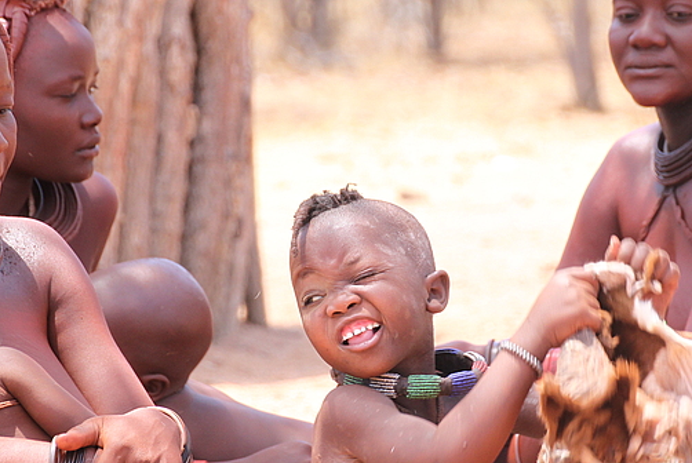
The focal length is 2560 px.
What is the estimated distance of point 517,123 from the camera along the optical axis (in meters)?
30.7

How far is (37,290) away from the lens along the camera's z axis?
6007 mm

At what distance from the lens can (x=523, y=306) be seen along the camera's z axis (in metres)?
16.2

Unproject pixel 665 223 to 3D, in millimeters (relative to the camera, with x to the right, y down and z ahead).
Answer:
(984, -23, 7882)

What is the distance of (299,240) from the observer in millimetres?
5708

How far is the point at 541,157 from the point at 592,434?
21.0 metres

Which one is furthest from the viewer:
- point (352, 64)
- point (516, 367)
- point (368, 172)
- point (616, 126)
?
point (352, 64)

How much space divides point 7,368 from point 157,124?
850 cm

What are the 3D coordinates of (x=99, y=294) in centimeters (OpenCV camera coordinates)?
(-76, 19, 789)

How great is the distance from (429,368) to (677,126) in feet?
8.22

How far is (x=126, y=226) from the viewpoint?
13.3 meters

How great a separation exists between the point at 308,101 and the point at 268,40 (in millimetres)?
10592

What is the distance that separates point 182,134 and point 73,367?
7925mm

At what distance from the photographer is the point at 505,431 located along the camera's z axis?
5.04 metres

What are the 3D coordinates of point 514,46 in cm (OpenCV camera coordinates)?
(312, -342, 4725)

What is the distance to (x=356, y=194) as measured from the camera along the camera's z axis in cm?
587

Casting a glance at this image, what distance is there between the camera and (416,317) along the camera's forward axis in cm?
556

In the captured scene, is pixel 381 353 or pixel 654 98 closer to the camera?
pixel 381 353

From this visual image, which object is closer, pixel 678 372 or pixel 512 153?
pixel 678 372

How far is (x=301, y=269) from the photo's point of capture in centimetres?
565

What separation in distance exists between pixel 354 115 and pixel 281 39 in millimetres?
11802

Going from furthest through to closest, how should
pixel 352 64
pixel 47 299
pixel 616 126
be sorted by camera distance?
pixel 352 64, pixel 616 126, pixel 47 299

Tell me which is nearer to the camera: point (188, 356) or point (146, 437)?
point (146, 437)
